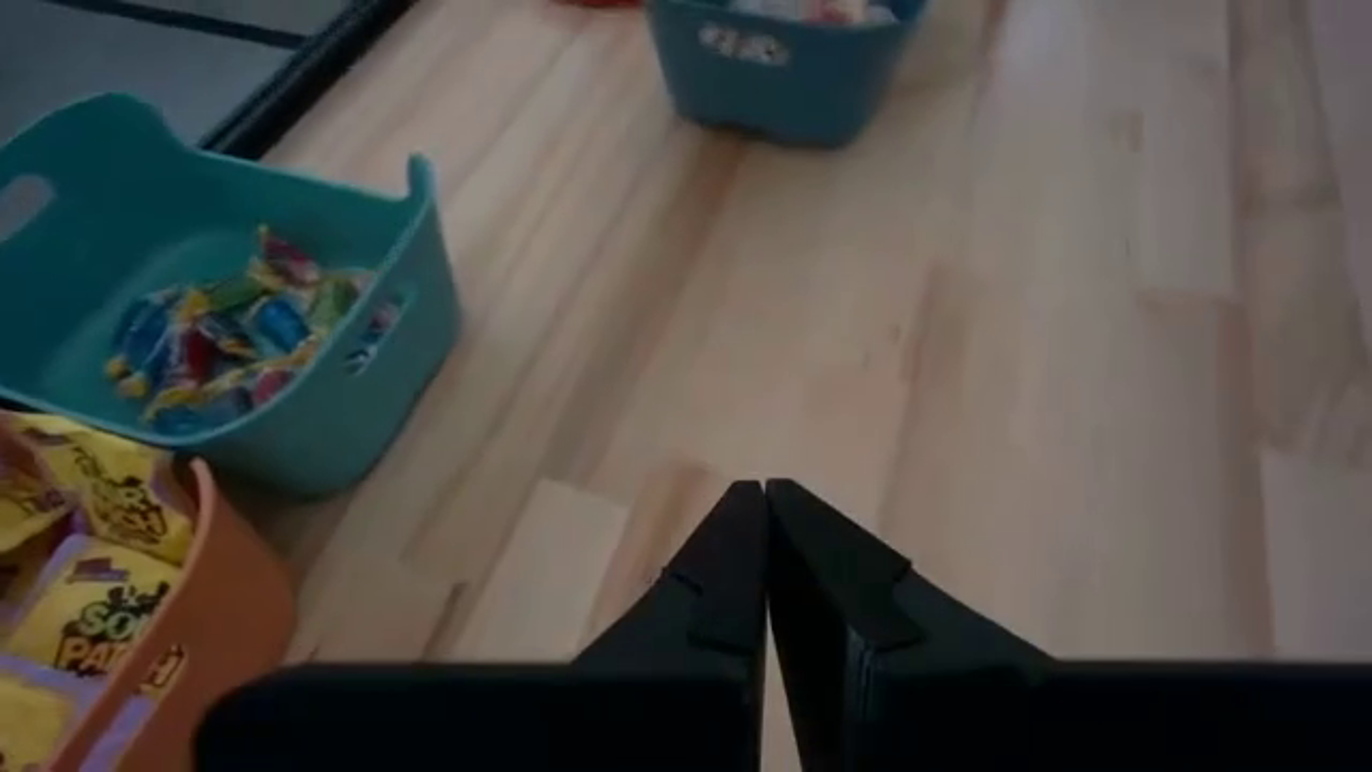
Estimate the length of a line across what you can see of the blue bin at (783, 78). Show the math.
Actual size ≈ 12.1 cm
Opposite edges: (663, 73), (890, 73)
Size in pixels = 890 − 663 = 227 px
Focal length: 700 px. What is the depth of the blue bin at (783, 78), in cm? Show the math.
Depth = focal length × actual size / size in pixels = 700 × 12.1 / 227 = 37.3 cm
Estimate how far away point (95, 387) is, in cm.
31.3
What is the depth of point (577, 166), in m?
0.39
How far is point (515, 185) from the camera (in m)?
0.38
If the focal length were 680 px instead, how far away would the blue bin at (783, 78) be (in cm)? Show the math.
Depth = focal length × actual size / size in pixels = 680 × 12.1 / 227 = 36.2 cm
